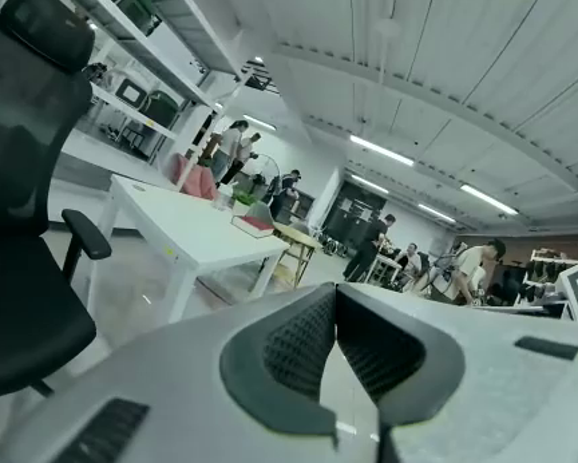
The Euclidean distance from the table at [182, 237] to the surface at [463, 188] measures 3.8 meters.
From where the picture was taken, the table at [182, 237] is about 0.6 meters away.
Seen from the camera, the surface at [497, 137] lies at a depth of 1.3 meters.
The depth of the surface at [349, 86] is 2.3 meters.
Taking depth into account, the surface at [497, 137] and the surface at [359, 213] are 3.6 meters apart.
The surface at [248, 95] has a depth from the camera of 4.6 meters.
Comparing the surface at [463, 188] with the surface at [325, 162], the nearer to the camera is the surface at [463, 188].
